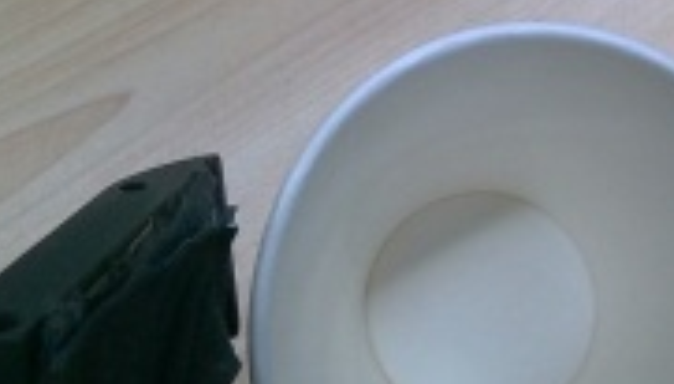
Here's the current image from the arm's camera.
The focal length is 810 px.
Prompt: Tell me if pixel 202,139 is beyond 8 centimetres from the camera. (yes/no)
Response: yes

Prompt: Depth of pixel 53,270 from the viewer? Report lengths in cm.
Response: 7.7 centimetres

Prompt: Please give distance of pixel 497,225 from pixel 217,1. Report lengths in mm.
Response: 86 millimetres

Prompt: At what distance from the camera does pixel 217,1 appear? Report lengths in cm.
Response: 20.4 centimetres

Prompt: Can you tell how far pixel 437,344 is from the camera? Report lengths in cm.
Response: 18.1 centimetres

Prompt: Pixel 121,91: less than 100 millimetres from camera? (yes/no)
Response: no

